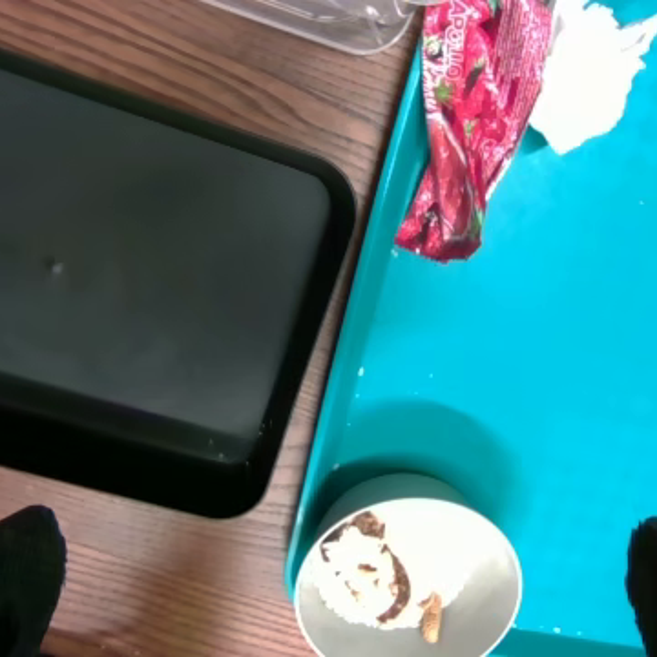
Panning which way, left or right, would be a mistake if you want the white tissue @ column 592, row 70 centred in the shot?
(A) right
(B) left
B
Moving the black tray @ column 52, row 252 away from the photo's centre by pushing: which side is the pusher on, right or left?
(A) left
(B) right
B
If the gripper were directly over the white tissue @ column 592, row 70 but should be over the red wrapper @ column 486, row 35, which way should it shift to correct the error, right or left?
(A) left
(B) right
A
